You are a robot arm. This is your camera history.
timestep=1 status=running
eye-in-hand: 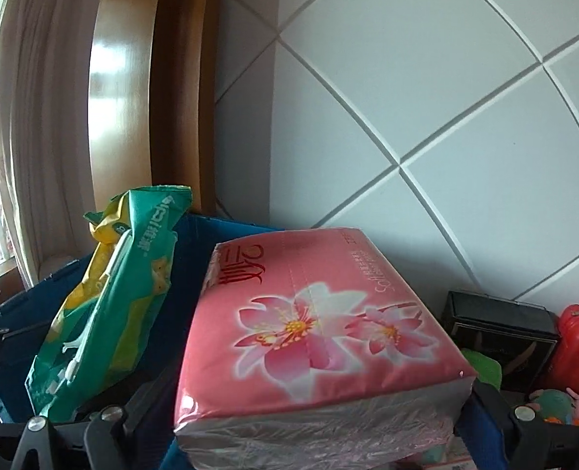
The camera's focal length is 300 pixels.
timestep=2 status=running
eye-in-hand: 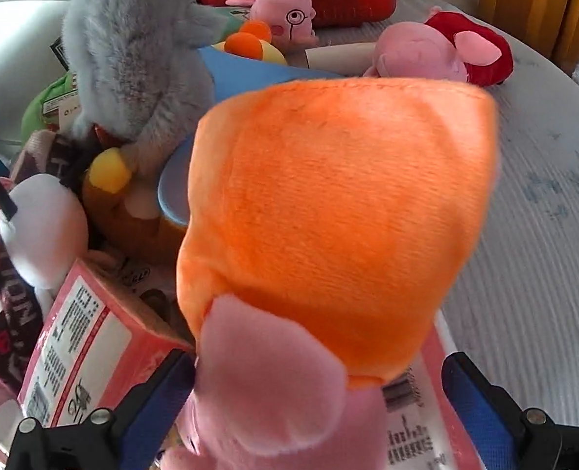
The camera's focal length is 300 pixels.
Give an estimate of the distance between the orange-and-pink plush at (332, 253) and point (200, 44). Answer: about 0.155 m
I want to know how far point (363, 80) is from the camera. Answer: about 0.078 m
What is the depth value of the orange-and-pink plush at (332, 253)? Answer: about 0.078 m
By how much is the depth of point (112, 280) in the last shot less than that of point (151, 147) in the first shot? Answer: 0.493 m
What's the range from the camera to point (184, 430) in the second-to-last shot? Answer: about 0.064 m
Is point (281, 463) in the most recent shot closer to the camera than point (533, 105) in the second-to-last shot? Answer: yes
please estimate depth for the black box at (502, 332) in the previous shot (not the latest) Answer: about 0.478 m
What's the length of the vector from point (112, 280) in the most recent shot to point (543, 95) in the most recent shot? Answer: about 0.520 m
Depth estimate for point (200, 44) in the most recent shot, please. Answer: about 0.150 m
